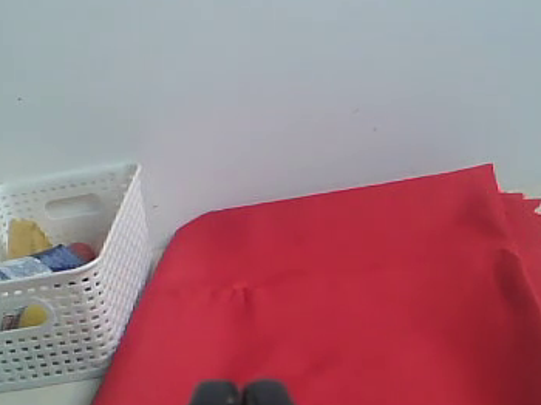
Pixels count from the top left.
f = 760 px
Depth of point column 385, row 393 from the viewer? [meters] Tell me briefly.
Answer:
Depth: 0.449 m.
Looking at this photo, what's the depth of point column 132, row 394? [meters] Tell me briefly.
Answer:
Maybe 0.474 m.
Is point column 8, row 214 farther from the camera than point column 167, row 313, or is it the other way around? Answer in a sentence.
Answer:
Point column 8, row 214, it's more distant.
